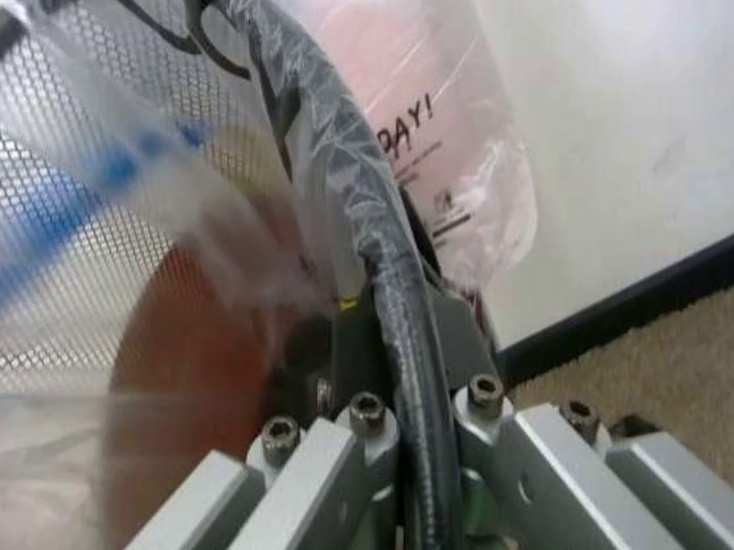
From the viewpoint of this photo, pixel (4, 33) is 13 centimeters away.
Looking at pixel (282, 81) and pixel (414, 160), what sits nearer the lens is pixel (282, 81).
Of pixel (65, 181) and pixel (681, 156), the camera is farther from pixel (681, 156).
